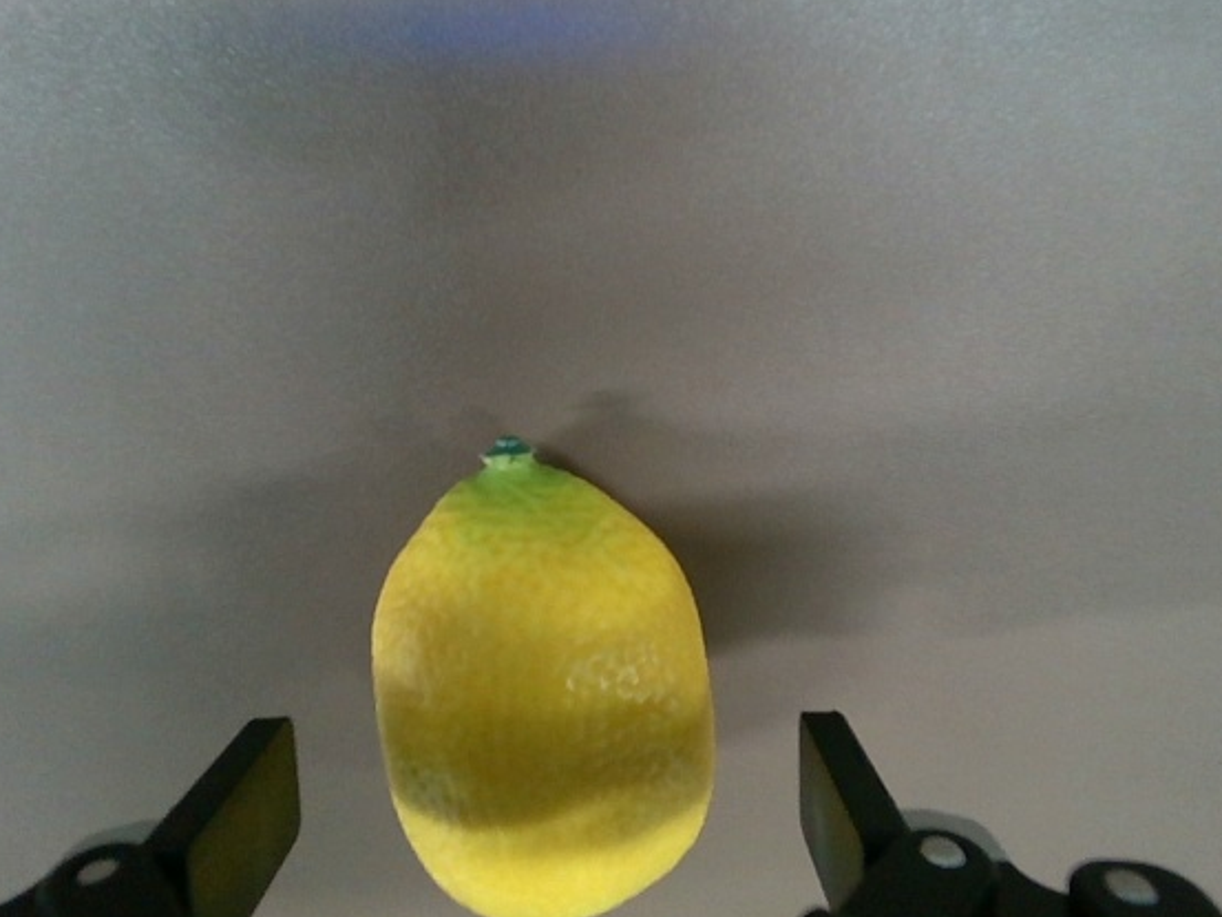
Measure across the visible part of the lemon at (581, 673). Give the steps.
Real size ≈ 5.8 cm
Endpoints: (377, 703), (703, 656)
Size in pixels = √((703 − 377)² + (703 − 656)²) = 329 px
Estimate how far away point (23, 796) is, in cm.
23.5
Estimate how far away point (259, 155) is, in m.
0.150
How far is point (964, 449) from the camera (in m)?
0.166
